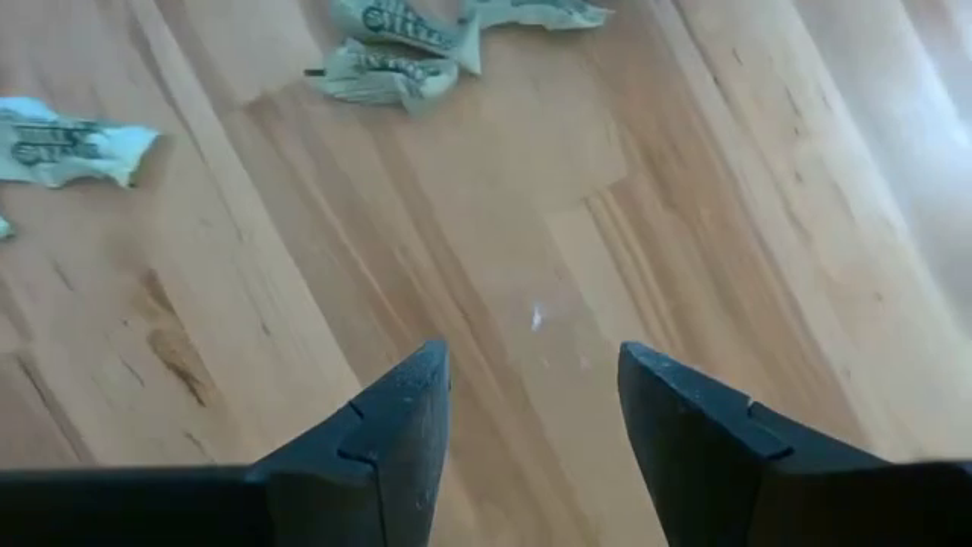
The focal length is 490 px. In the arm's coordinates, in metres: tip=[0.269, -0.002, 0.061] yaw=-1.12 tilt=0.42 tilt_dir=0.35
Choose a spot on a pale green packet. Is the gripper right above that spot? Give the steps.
Pale green packet: pixel (58, 149)
Going straight down, the gripper lands at: (514, 335)
Offset right in the picture ≈ -0.159 m
Offset up in the picture ≈ 0.065 m
Picture right, in the arm's axes = (cos(yaw), sin(yaw)) = (cos(-1.12), sin(-1.12)) = (0.436, -0.900)
Picture up, in the arm's axes = (-sin(yaw), cos(yaw)) = (0.900, 0.436)
Move = offset right × picture right + offset up × picture up = -0.159 × (0.436, -0.900) + 0.065 × (0.900, 0.436) = (-0.011, 0.171) m
Goal = tip + move = (0.269, -0.002) + (-0.011, 0.171) = (0.258, 0.169) m
Distance to move = √((-0.011)² + 0.171²) = 0.171 m
Lined up (within 0.02 m)? 0.171 ≥ 0.02, so no
